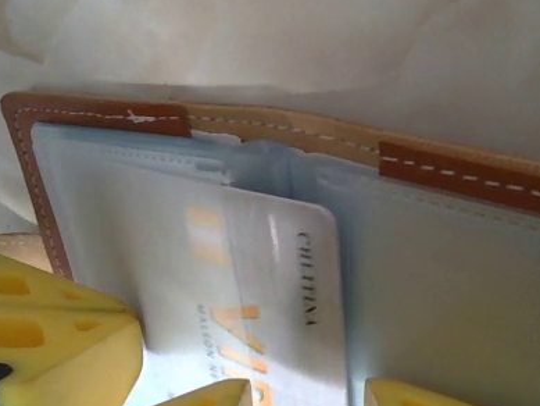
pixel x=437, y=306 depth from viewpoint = 3 inches
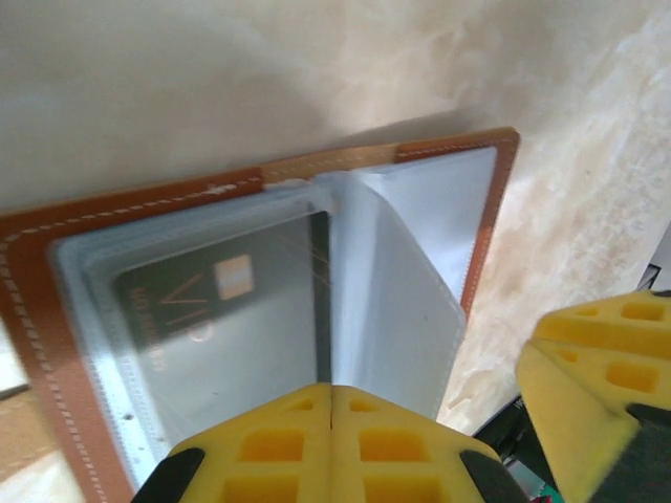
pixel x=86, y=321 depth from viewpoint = 3 inches
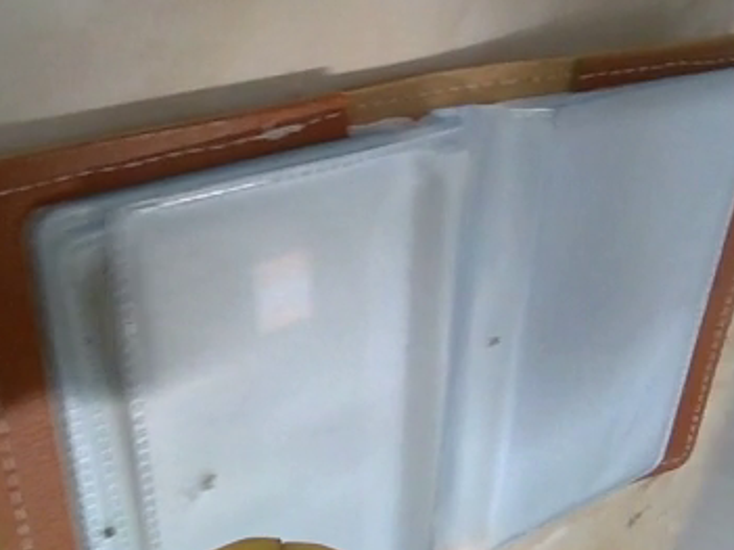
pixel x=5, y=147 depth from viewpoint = 4 inches
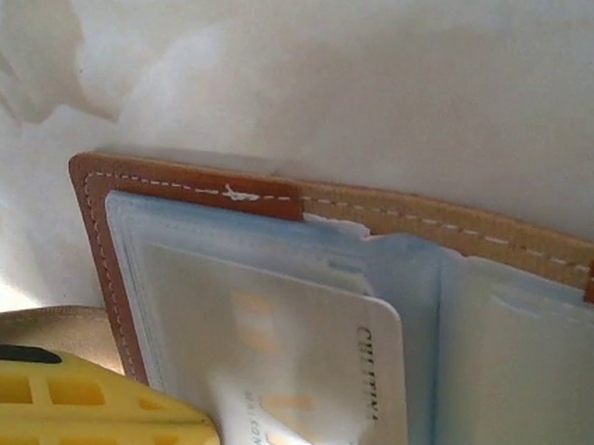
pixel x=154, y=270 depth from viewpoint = 4 inches
